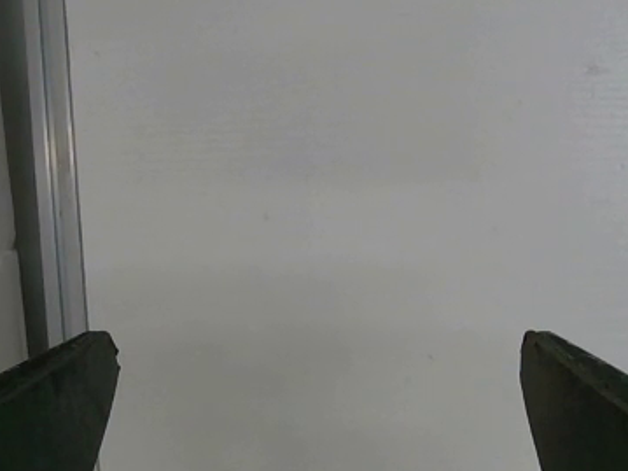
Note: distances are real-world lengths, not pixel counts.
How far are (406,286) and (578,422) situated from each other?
0.19 meters

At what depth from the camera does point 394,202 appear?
30.6 cm

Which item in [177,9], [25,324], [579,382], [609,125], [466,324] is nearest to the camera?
[579,382]

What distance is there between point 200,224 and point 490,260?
0.458 feet

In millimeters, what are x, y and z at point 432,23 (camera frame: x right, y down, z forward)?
(51, -91, 297)

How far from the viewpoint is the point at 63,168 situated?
14.60 inches

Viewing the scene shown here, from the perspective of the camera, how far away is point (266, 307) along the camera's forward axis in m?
0.33

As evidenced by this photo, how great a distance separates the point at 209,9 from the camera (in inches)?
13.01

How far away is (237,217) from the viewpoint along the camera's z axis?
331 mm

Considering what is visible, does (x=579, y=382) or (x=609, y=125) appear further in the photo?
(x=609, y=125)

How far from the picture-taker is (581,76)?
0.28m

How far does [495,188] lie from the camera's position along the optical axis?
29.2cm

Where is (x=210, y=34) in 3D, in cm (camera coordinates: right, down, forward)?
(-4.9, -9.5, 33.1)

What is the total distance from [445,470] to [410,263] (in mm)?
95

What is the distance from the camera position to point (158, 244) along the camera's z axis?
345 mm

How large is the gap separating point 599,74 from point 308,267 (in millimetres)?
149

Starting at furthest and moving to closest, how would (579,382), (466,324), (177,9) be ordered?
(177,9)
(466,324)
(579,382)

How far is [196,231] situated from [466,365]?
14.3cm

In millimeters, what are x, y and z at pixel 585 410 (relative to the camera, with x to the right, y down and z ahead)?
(44, 29, 109)

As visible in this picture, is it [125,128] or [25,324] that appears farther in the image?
[25,324]

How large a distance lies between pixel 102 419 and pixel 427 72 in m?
0.21

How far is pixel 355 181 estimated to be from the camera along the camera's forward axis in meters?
0.31

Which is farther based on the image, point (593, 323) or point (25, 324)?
point (25, 324)
